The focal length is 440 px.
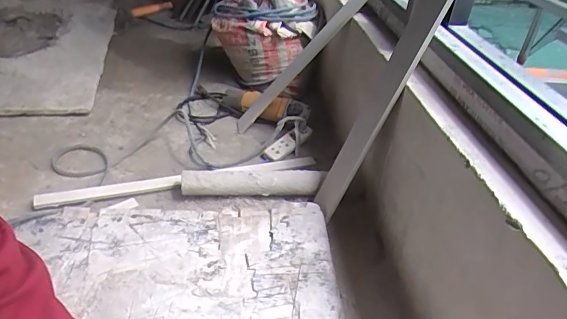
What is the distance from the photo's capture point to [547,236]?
1.401ft

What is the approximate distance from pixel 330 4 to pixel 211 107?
40.1cm

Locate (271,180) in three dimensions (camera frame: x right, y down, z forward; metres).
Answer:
(-0.023, 0.042, 0.861)

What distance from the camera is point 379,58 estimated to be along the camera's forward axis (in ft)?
2.529

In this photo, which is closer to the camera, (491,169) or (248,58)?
(491,169)

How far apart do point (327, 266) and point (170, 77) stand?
773 millimetres

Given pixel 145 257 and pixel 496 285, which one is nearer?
pixel 496 285

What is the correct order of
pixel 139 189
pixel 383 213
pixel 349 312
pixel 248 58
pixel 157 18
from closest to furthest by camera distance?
1. pixel 349 312
2. pixel 383 213
3. pixel 139 189
4. pixel 248 58
5. pixel 157 18

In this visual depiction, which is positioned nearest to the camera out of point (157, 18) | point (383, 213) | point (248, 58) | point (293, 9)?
point (383, 213)

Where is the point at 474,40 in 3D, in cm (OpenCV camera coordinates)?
(28.6, -17.8, 65.3)

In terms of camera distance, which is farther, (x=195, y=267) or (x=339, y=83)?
(x=339, y=83)

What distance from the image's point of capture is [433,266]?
2.074 feet

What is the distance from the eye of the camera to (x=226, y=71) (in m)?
1.315

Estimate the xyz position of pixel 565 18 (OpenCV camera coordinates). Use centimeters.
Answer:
(131.1, -65.8, 203.1)

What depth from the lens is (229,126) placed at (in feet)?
3.661

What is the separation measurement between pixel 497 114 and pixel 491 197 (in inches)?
4.71

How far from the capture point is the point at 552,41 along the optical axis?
213.1 cm

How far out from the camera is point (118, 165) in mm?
956

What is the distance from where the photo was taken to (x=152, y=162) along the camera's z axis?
3.247ft

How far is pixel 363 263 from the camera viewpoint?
31.53 inches

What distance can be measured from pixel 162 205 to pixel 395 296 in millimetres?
466

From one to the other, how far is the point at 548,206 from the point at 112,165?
2.687 feet

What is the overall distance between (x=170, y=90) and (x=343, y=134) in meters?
0.496
